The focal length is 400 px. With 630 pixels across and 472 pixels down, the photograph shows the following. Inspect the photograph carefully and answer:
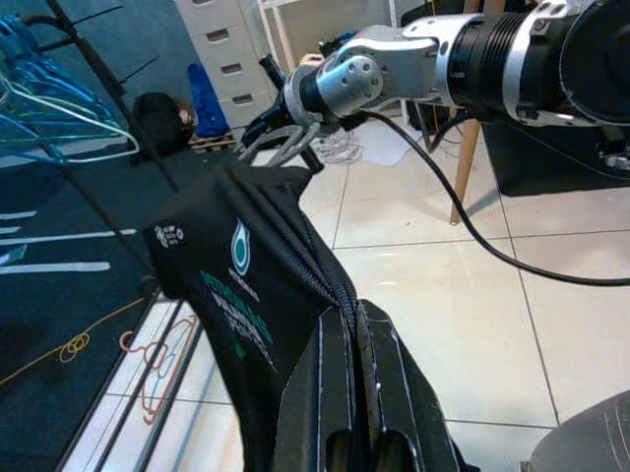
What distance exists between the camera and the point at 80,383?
1.151 meters

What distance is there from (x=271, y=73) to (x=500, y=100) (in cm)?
21.3

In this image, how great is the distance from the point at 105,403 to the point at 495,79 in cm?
122.4

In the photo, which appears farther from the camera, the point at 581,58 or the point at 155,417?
the point at 155,417

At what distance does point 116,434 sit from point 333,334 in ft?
3.815

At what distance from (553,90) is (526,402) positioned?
82.0cm

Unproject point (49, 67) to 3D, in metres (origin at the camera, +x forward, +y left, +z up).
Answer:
(0.663, 0.446, 0.280)

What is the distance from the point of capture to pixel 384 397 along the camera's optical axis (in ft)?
0.232

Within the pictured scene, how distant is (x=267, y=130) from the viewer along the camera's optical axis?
0.369m

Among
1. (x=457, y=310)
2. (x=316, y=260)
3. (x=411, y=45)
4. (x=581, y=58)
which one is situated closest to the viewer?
(x=316, y=260)

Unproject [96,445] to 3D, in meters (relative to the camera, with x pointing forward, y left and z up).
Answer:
(1.010, 0.560, -0.532)

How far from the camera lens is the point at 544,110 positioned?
231 millimetres

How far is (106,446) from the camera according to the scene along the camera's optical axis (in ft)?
3.230

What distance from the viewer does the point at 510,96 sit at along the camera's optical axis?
0.783 ft

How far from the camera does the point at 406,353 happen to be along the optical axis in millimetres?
81

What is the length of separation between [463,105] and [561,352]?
850mm

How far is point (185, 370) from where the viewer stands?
1013mm

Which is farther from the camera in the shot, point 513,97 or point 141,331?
point 141,331

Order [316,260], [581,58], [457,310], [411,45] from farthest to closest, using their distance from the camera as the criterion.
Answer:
[457,310]
[411,45]
[581,58]
[316,260]

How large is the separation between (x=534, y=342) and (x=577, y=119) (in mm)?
849

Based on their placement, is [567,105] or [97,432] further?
[97,432]

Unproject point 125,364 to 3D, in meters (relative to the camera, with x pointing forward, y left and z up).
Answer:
(1.165, 0.564, -0.376)

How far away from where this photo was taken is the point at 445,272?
3.614 feet
